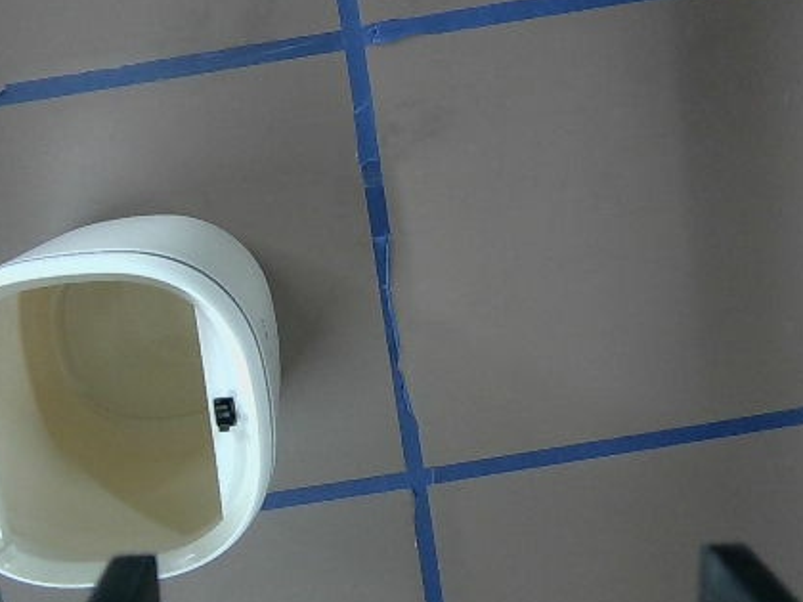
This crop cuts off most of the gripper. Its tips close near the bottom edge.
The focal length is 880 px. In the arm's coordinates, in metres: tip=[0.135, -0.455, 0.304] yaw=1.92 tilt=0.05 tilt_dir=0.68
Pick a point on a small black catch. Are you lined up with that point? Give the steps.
Small black catch: at (224, 413)
Where the gripper would land: (373, 277)
Error right in the picture ≈ -0.059 m
Error up in the picture ≈ -0.025 m
Picture right, in the arm's axes = (cos(yaw), sin(yaw)) = (cos(1.92), sin(1.92)) = (-0.342, 0.940)
Picture up, in the arm's axes = (-sin(yaw), cos(yaw)) = (-0.940, -0.342)
Move = error right × picture right + error up × picture up = -0.059 × (-0.342, 0.940) + (-0.025) × (-0.940, -0.342) = (0.044, -0.047) m
Goal = tip + move = (0.135, -0.455) + (0.044, -0.047) = (0.179, -0.502) m
Length of the move = √(0.044² + (-0.047)²) = 0.064 m
Lined up (within 0.02 m)? 0.064 ≥ 0.02, so no
